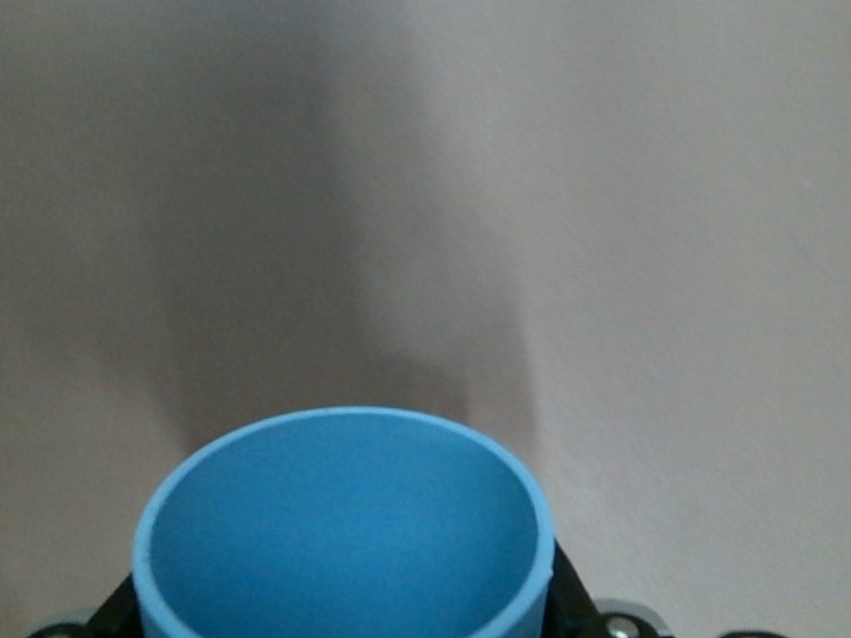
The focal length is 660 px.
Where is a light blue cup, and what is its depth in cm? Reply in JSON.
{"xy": [342, 563], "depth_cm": 15.7}
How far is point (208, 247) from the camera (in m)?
0.190
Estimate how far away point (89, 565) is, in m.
0.190
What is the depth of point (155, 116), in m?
0.190
